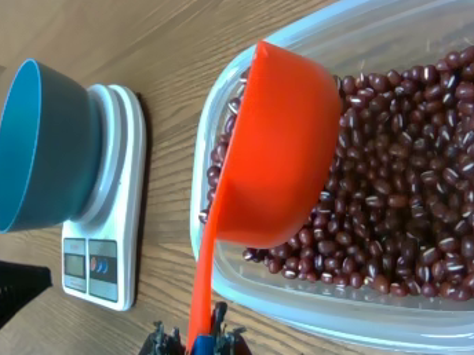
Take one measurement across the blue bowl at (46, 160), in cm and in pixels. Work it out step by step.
Real span ≈ 13.8 cm
Opposite edges: (37, 227), (59, 73)
Span in pixels = √((59 − 37)² + (227 − 73)²) = 156 px
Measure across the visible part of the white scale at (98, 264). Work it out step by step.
Real span ≈ 20.9 cm
Opposite edges: (95, 303), (112, 86)
Span in pixels = √((112 − 95)² + (303 − 86)²) = 218 px
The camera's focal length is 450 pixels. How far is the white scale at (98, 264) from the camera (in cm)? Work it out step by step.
Depth = focal length × real span ÷ span in pixels = 450 × 20.9 ÷ 218 = 43.1 cm
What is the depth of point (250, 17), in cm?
33.0
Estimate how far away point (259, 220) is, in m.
0.134
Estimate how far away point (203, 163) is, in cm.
22.1
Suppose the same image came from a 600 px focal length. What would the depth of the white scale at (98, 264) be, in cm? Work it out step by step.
Depth = focal length × real span ÷ span in pixels = 600 × 20.9 ÷ 218 = 57.5 cm
